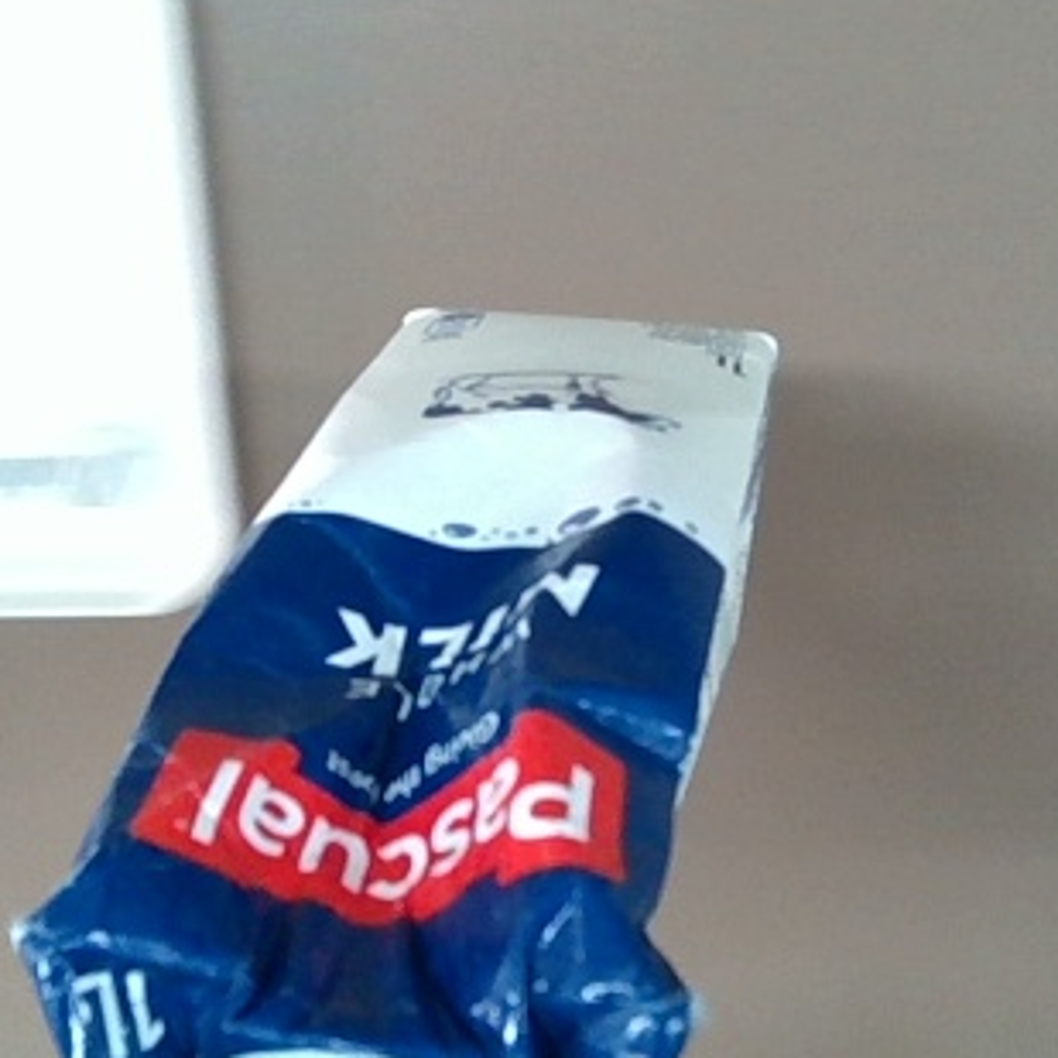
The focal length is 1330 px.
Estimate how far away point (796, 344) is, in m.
0.410
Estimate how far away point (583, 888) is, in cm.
11.8
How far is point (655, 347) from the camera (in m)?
0.245
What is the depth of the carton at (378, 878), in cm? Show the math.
Physical span: about 5.5 cm
Endpoints: (86, 841), (653, 913)
Span in pixels = sqrt((653 - 86)^2 + (913 - 841)^2) = 572 px
Distance = focal length * physical span / span in pixels = 1330 * 5.5 / 572 = 12.8 cm
